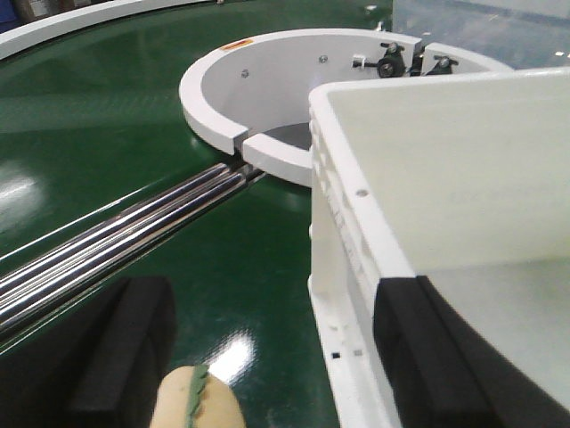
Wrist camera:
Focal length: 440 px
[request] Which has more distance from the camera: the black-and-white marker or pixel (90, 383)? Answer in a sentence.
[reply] I don't see the black-and-white marker anywhere in the frame.
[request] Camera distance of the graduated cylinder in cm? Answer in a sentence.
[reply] This image doesn't seem to have a graduated cylinder in it.
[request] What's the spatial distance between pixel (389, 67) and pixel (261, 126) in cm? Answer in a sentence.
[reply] The distance is about 33.3 centimetres.
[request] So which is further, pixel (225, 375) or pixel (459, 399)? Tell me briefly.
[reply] Farther: pixel (225, 375)
